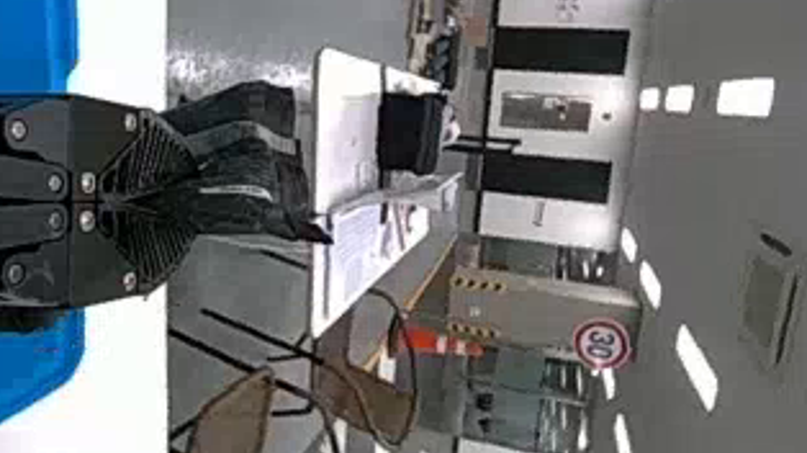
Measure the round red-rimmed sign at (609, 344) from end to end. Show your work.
Physical size ≈ 47.8 cm
Edges: (574, 344), (630, 344)
Size in pixels = 630 - 574 = 56 px
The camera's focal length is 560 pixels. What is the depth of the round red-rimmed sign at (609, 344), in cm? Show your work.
Distance from the camera = focal length × physical size / size in pixels = 560 × 47.8 / 56 = 478.0 cm
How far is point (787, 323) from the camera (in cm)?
337.5
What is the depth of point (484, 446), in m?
10.60
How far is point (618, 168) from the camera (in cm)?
894.2
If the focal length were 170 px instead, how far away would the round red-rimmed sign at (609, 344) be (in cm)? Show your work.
Distance from the camera = focal length × physical size / size in pixels = 170 × 47.8 / 56 = 145.1 cm
